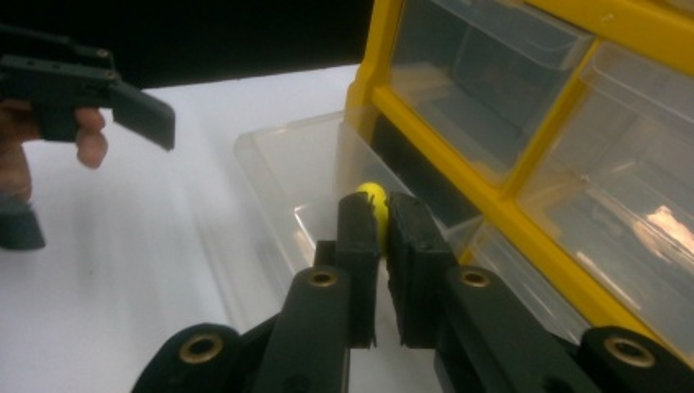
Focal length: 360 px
As far as I can tell, the spot at pixel <367, 377> is 23.0 cm from the camera.
The spot at pixel <542, 223> has a depth from the camera of 17.5 cm.
The spot at pixel <130, 223> lies at roughly 28.6 cm from the camera.
From the viewpoint of this photo, the spot at pixel <590, 22> is 12.5 cm away.
The z-distance from the camera to the spot at pixel <241, 195> is 32.4 cm.
